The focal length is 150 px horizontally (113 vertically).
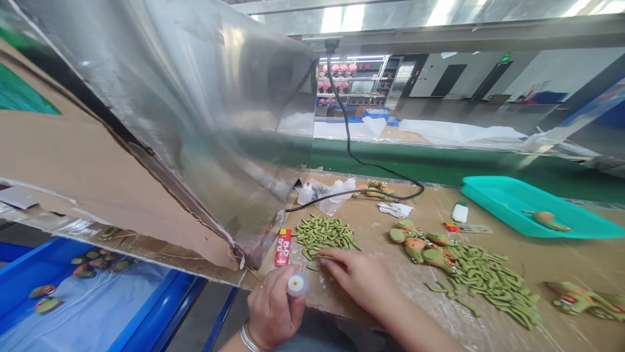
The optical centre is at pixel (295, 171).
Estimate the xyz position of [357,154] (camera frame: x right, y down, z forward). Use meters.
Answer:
(0.274, -0.100, 0.677)

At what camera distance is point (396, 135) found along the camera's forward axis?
0.920 metres

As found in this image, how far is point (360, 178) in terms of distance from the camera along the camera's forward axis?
0.526m

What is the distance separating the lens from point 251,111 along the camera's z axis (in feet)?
1.194

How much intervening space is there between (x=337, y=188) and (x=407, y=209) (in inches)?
7.02

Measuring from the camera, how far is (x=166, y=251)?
1.019 feet

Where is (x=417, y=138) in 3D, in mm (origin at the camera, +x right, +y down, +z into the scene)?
(701, -253, 876)

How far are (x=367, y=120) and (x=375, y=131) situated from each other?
156 mm

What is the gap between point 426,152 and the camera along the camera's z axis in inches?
28.64

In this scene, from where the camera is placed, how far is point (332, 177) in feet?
1.708

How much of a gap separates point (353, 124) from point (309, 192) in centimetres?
78.3

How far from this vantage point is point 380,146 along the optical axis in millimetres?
798

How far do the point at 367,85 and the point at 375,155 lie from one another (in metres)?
5.097

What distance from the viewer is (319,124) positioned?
1.001 metres

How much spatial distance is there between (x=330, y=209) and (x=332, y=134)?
2.240ft

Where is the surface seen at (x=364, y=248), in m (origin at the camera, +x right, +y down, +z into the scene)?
(0.142, 0.210, 0.317)

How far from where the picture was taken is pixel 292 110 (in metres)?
0.386
